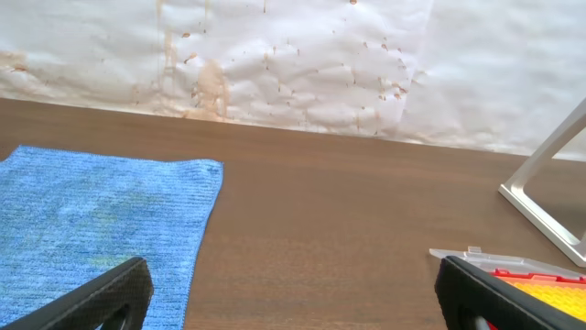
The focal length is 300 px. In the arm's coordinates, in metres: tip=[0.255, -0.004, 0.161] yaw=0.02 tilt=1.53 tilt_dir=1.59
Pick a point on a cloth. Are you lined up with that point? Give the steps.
Cloth: pixel (92, 228)
Going straight down, the gripper lands: below the picture
Offset right in the picture: about -0.202 m
Offset up in the picture: about 0.165 m
Picture right, in the arm's axes = (cos(yaw), sin(yaw)) = (cos(0.02), sin(0.02)) = (1.000, 0.020)
Picture up, in the arm's axes = (-sin(yaw), cos(yaw)) = (-0.020, 1.000)
Move = offset right * picture right + offset up * picture up = -0.202 * (1.000, 0.020) + 0.165 * (-0.020, 1.000) = (-0.205, 0.161) m
Goal = tip + move = (0.255, -0.004) + (-0.205, 0.161) = (0.050, 0.157) m
Distance to move = sqrt((-0.205)^2 + 0.161^2) = 0.261 m
Lined up (within 0.02 m)? 0.261 >= 0.02, so no
